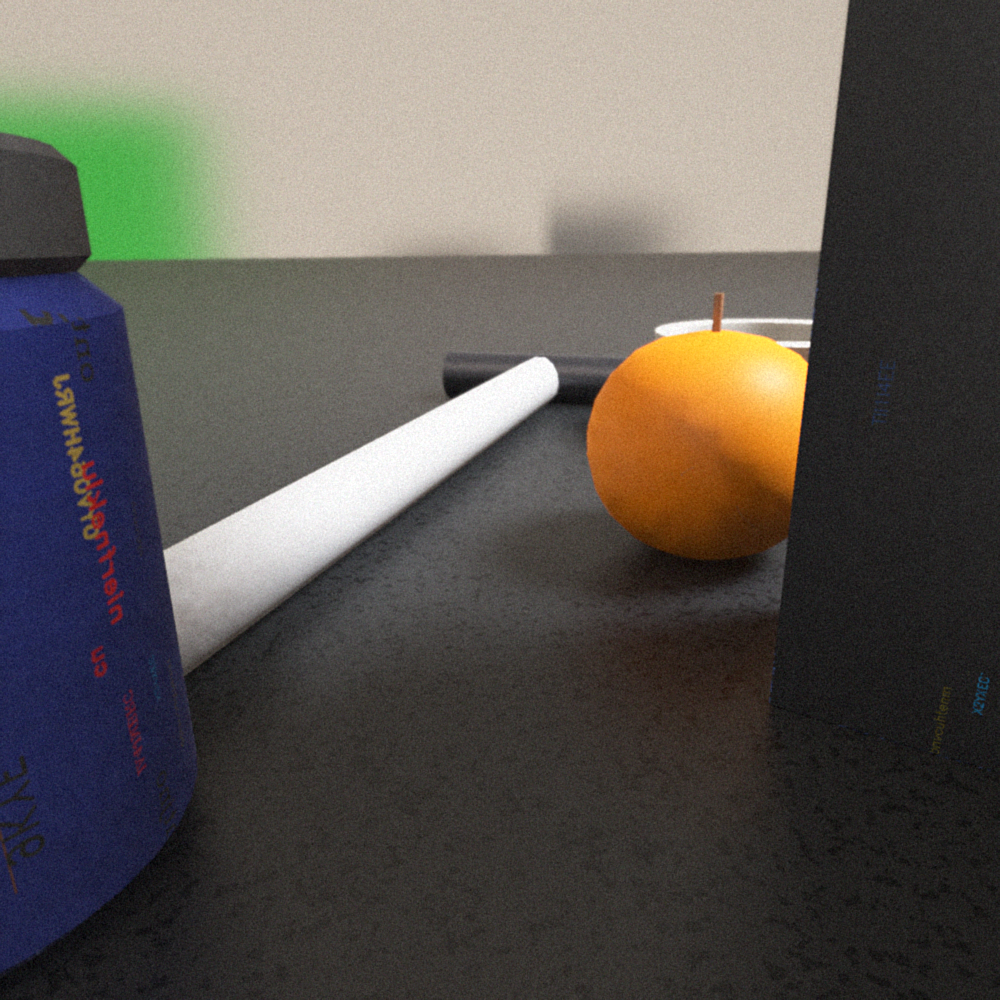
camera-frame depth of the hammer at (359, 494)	21.9 centimetres
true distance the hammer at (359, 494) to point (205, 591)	6.6 centimetres
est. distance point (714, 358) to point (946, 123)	8.6 centimetres
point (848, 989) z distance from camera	9.5 centimetres
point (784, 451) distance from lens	18.8 centimetres
